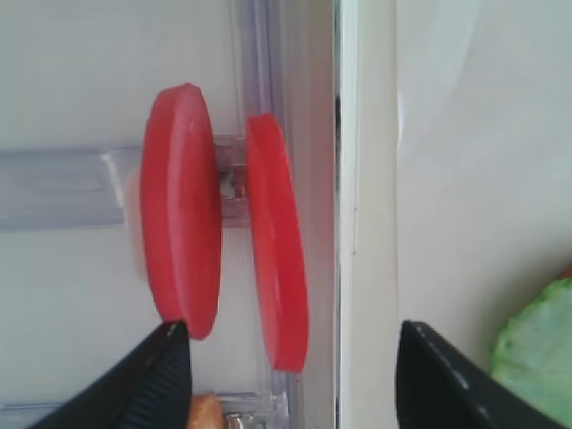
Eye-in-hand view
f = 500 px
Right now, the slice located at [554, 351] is 5.8 inches from the gripper tips.
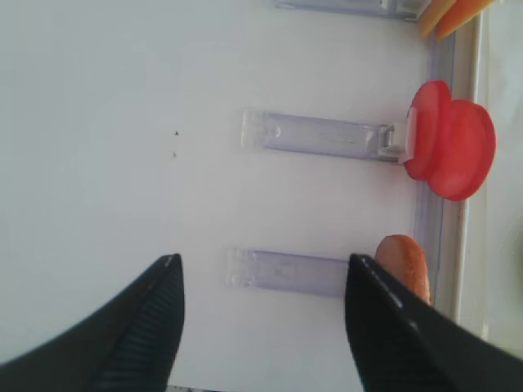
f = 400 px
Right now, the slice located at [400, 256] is 7.7 inches from the gripper tips.
